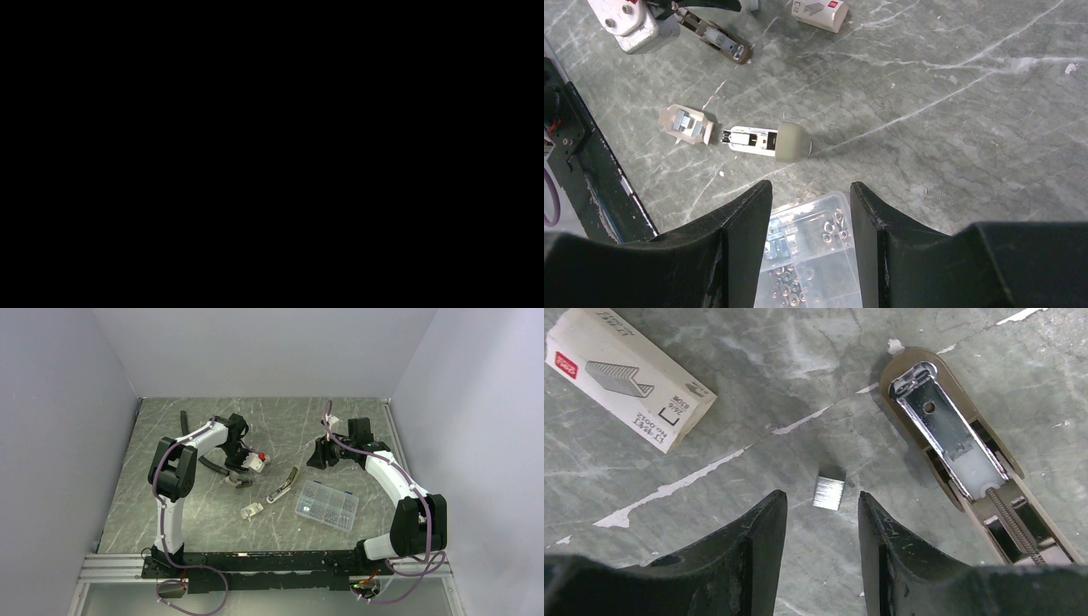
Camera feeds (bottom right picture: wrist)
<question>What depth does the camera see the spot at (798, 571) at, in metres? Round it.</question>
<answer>The spot at (798, 571) sits about 0.18m away.</answer>
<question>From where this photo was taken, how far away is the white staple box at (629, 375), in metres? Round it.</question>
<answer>Close to 0.13m.</answer>
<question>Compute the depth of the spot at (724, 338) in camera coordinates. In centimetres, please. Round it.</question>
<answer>14cm from the camera.</answer>
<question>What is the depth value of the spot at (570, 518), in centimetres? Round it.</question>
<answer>Close to 19cm.</answer>
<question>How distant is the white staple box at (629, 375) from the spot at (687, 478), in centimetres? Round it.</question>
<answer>Somewhere around 6cm.</answer>
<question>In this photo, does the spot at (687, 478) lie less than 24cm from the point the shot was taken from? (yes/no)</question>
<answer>Yes</answer>
